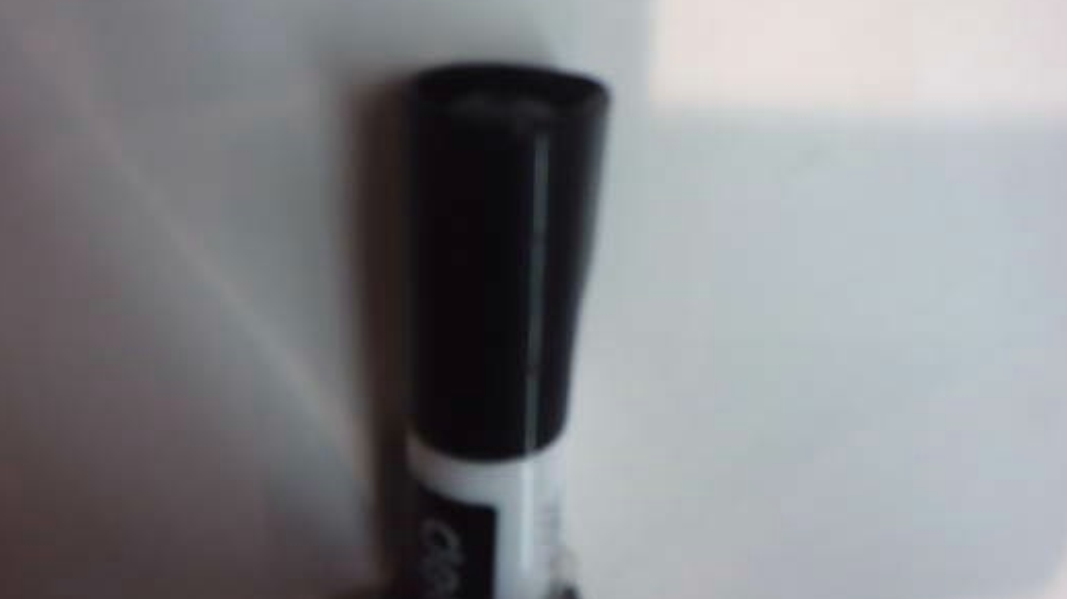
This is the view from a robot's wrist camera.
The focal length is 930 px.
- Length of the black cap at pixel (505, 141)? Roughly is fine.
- About 0.03 m.
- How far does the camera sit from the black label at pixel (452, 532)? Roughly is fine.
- 0.08 m or so.
